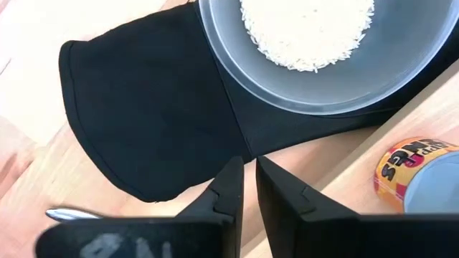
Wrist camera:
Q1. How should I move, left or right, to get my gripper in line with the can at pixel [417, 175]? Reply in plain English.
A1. To bring the tool in line with the can at pixel [417, 175], nudge it right.

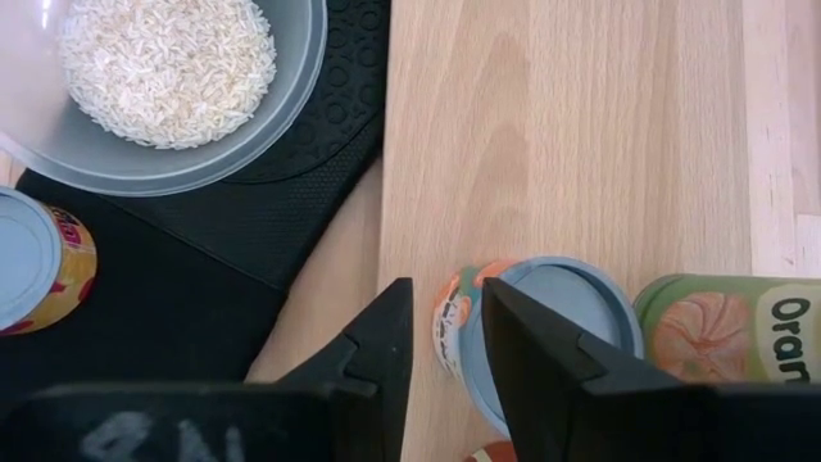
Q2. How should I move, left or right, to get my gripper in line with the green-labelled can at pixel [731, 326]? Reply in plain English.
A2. To bring the tool in line with the green-labelled can at pixel [731, 326], nudge it right.

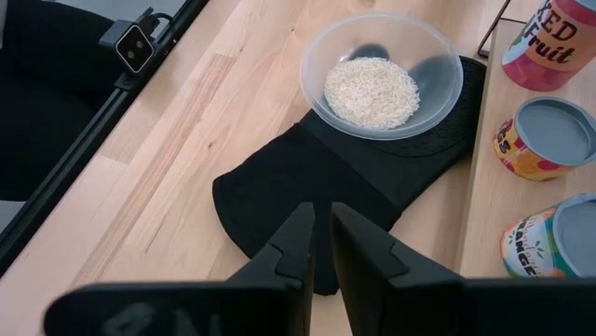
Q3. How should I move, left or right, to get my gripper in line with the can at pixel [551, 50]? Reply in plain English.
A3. To bring the tool in line with the can at pixel [551, 50], nudge it right.

